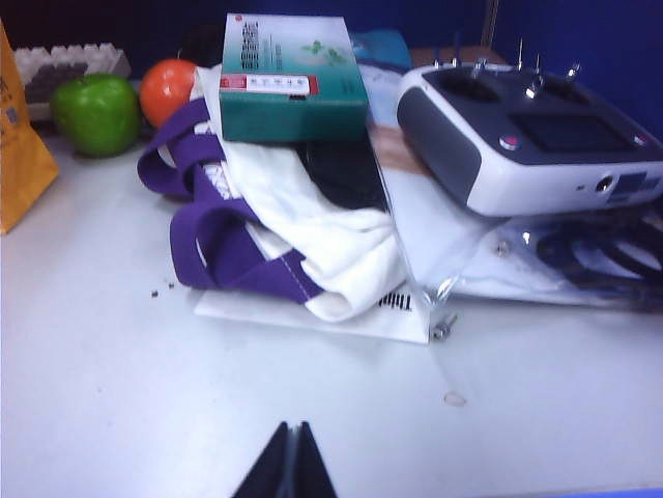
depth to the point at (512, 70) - 14.6 inches
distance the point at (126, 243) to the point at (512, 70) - 12.9 inches
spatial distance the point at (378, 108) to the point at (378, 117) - 0.6 inches
